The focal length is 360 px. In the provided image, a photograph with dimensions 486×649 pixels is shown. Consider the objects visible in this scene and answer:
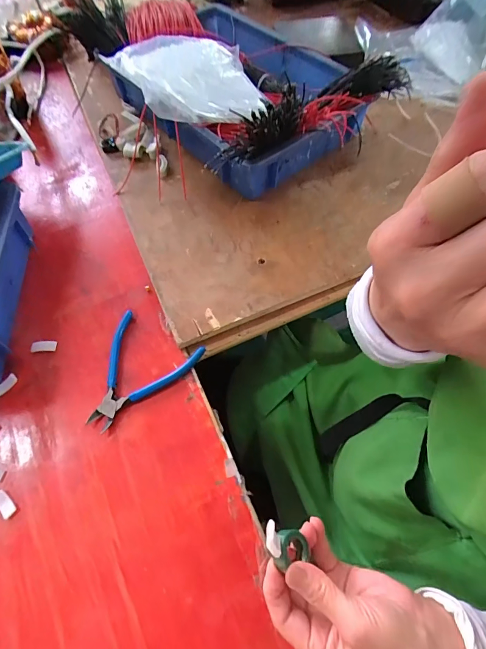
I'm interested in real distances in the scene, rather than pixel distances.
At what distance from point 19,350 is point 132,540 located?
27.0 cm

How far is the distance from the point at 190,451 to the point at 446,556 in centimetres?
28.4

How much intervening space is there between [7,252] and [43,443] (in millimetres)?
246

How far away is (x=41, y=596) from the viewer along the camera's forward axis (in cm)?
34.2

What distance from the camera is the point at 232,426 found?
0.56 metres

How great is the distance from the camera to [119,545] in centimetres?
36.1

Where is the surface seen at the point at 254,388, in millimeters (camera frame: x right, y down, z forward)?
(19, 99, 556)

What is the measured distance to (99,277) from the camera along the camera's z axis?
0.51m

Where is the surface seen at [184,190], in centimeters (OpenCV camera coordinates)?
(-9.1, -21.1, 56.6)

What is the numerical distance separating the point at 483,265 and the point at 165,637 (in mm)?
390

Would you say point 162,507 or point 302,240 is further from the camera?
point 302,240

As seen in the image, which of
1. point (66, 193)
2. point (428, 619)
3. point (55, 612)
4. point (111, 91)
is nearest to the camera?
point (428, 619)

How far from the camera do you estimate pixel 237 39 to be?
25.31 inches

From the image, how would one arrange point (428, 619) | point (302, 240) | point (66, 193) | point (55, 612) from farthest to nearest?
1. point (66, 193)
2. point (302, 240)
3. point (55, 612)
4. point (428, 619)

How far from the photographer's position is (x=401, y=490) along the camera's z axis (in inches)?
14.76

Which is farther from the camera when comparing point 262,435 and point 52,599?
point 262,435

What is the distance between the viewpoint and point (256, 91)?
1.855ft

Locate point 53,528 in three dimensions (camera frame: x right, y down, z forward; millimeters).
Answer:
(-192, 207, 370)

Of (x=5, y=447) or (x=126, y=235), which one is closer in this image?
(x=5, y=447)

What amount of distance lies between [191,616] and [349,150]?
68.4 cm

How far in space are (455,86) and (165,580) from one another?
3.206ft

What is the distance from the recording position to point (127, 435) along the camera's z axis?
0.41m

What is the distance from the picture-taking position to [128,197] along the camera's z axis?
0.57 m
